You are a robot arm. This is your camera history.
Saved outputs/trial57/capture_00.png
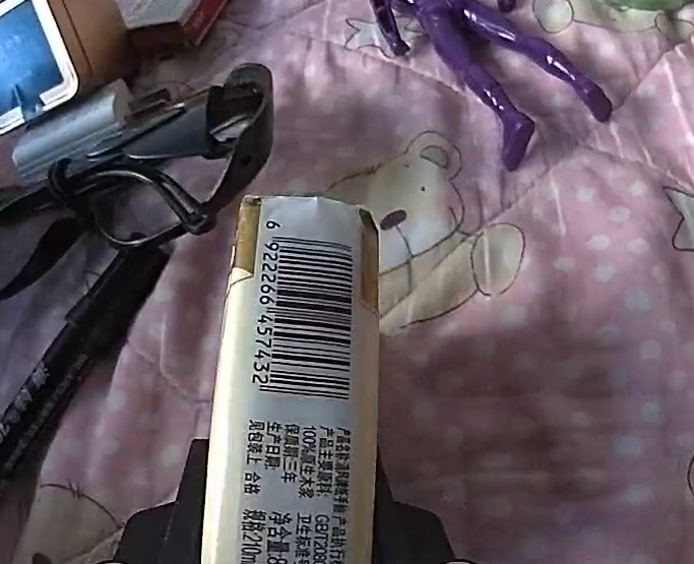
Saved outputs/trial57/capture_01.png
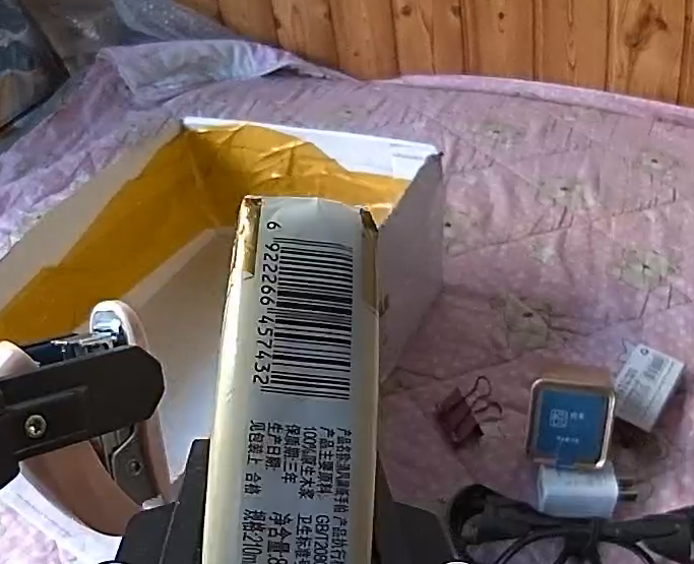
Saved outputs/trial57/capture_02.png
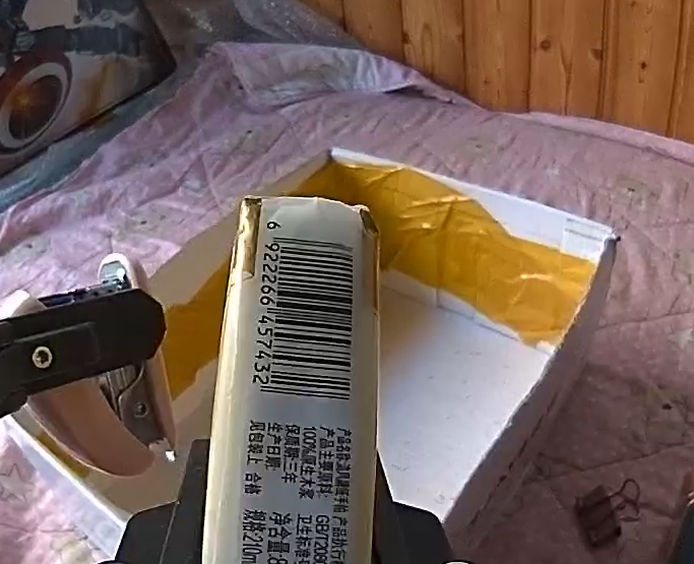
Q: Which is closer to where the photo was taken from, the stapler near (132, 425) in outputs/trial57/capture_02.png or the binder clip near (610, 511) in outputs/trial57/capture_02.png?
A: Going with the stapler.
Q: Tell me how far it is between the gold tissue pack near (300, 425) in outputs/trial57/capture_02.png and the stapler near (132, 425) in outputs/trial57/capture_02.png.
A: Straight line: 0.094 m.
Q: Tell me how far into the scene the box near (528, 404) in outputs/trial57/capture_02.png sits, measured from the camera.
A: Approximately 0.271 m.
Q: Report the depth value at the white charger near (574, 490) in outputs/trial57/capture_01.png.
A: Maybe 0.309 m.
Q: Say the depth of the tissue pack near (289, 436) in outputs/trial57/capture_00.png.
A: It's about 0.087 m away.
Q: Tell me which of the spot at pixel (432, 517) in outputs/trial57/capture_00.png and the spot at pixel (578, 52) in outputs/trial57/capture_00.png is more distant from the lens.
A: The spot at pixel (578, 52) in outputs/trial57/capture_00.png is the farther one.
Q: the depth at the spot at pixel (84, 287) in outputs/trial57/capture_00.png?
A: Maybe 0.186 m.
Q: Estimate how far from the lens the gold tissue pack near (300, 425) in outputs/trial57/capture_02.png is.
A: Its depth is about 0.088 m.
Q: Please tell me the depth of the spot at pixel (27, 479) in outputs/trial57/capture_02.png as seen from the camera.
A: Roughly 0.385 m.
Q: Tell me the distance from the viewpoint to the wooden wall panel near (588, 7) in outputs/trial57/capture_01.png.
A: About 0.642 m from the camera.
